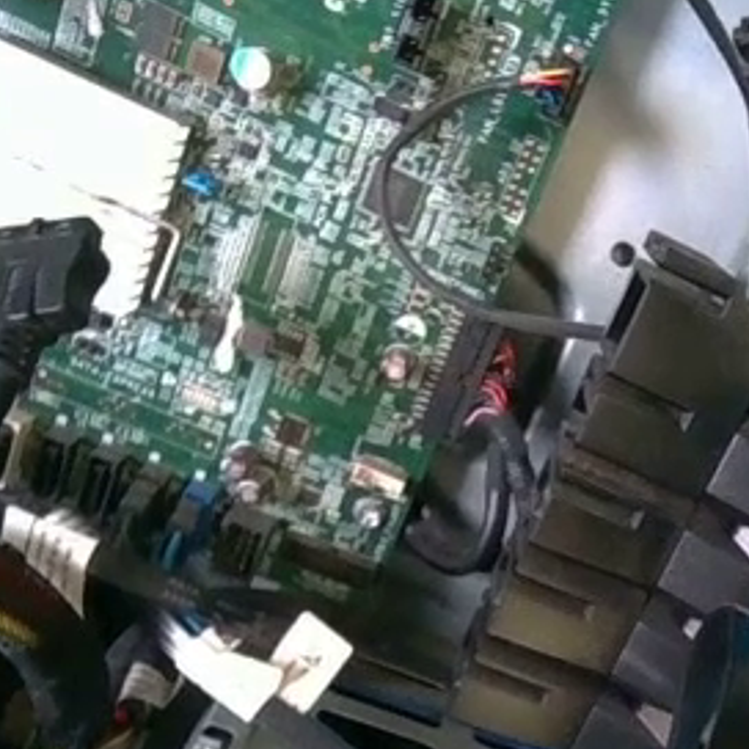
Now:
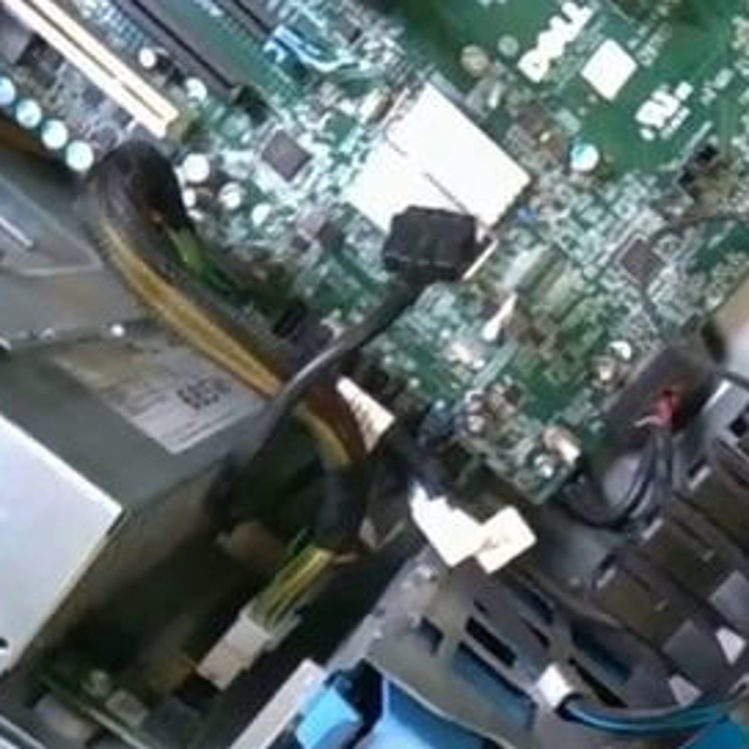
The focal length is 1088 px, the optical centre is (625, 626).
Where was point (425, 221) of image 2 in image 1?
[14, 249]
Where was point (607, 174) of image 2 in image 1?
[299, 84]
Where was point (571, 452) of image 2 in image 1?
[394, 486]
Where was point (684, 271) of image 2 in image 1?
[458, 189]
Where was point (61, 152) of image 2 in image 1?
out of view
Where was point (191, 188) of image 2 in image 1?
out of view
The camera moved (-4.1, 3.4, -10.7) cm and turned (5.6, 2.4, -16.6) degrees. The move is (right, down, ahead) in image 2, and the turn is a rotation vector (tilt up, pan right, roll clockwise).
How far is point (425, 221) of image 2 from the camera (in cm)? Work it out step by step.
Match in image 1: (14, 249)
Lens distortion: too large to triangulate
Estimated depth ≈ 30.3 cm
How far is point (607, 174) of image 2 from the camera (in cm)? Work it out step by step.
Match in image 1: (299, 84)
Lens distortion: small
With the camera's turn undone = (299, 84) rotated by (-5.6, -2.4, 16.6) degrees = (414, 132)
Disparity in x = 414 - 607 = -193 px
Pixels from centre = 414 - 625 = -211 px
Depth = (focal length * move right - pixels from centre * move ahead) / disparity = (1088 * (-4.1) - (-211) * (-10.7)) / (-193) = (-4460.8 - 2257.7) / (-193) = -6718.5 / (-193) = 34.8 cm
